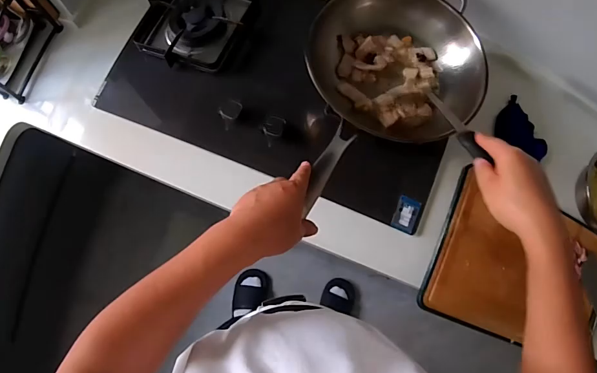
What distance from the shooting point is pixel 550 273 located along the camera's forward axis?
13.51 inches

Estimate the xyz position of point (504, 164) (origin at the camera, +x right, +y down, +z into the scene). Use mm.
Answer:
(230, -30, 404)

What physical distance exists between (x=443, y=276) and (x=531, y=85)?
500mm

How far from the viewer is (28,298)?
3.435ft

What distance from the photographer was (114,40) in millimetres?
825

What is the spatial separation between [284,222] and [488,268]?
475 millimetres

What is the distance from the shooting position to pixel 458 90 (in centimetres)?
67.9

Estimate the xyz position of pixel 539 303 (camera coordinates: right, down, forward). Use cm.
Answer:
(25.9, 12.0, 35.7)

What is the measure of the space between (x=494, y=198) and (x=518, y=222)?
0.043 metres

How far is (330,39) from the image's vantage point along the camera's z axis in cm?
67.8

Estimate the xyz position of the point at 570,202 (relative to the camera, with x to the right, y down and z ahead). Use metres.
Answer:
(0.617, 0.020, 0.748)

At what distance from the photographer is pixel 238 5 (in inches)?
33.65

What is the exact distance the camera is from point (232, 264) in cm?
40.8

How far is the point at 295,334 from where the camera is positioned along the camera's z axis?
0.389m

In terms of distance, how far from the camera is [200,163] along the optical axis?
1519 mm
